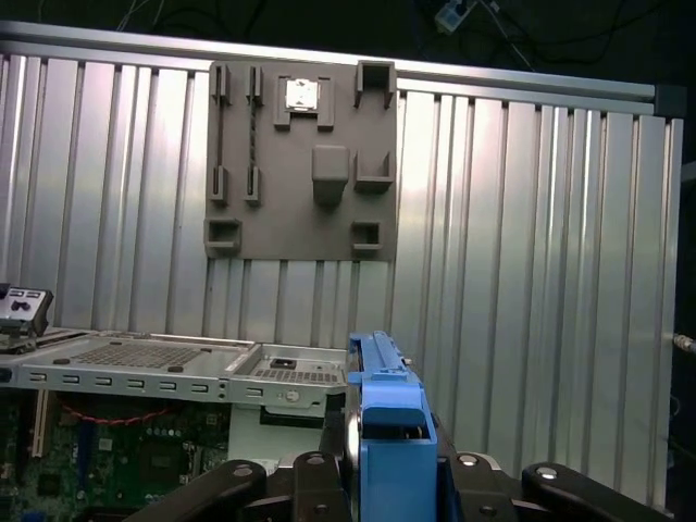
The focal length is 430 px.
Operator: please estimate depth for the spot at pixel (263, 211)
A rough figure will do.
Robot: approx. 46 centimetres
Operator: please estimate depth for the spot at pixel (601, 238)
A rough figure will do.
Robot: approx. 48 centimetres
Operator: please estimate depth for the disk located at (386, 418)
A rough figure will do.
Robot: approx. 11 centimetres
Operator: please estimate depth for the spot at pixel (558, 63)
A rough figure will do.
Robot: approx. 128 centimetres
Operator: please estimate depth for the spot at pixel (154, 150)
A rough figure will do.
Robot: approx. 47 centimetres
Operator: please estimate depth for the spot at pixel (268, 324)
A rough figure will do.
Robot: approx. 46 centimetres
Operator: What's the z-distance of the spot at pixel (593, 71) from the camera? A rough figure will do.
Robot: approx. 129 centimetres
